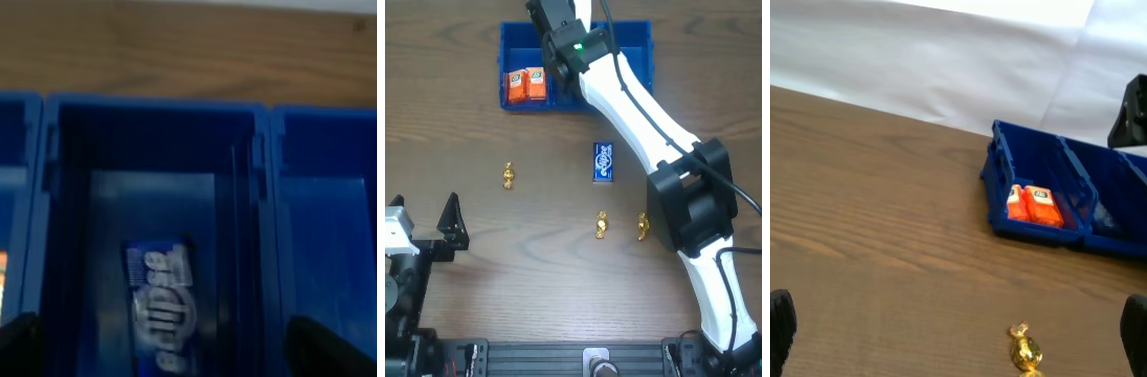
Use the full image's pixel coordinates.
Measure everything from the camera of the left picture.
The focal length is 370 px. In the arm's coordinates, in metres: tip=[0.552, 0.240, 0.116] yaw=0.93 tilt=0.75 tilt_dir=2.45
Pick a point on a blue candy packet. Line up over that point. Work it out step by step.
Blue candy packet: pixel (163, 307)
Where the gripper would land: (161, 308)
Offset right in the picture ≈ 0.001 m
Offset up in the picture ≈ 0.001 m
Picture right, in the arm's axes = (cos(yaw), sin(yaw)) = (cos(0.93), sin(0.93)) = (0.598, 0.802)
Picture up, in the arm's axes = (-sin(yaw), cos(yaw)) = (-0.802, 0.598)
Move = offset right * picture right + offset up * picture up = 0.001 * (0.598, 0.802) + 0.001 * (-0.802, 0.598) = (0.000, 0.001) m
Goal = tip + move = (0.552, 0.240) + (0.000, 0.001) = (0.552, 0.241) m
Length of the move = sqrt(0.000^2 + 0.001^2) = 0.001 m
Already lined up (within 0.02 m)? 0.001 < 0.02, so yes
